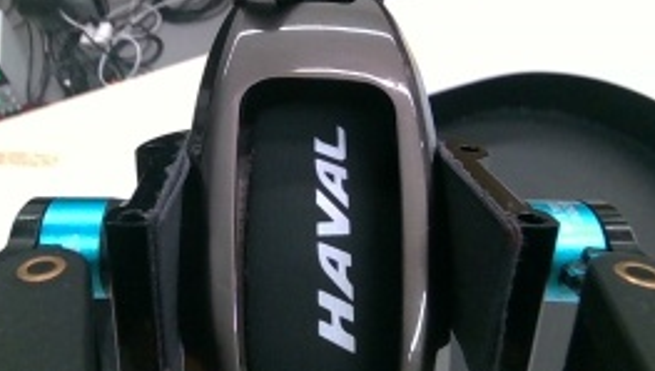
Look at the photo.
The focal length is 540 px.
The range from the camera to the point at (215,123) is 8.9 cm.
Of the two, the point at (247,13) and the point at (93,270), the one nearest the camera is the point at (93,270).
The camera sees the point at (419,262) at a depth of 8.8 cm.
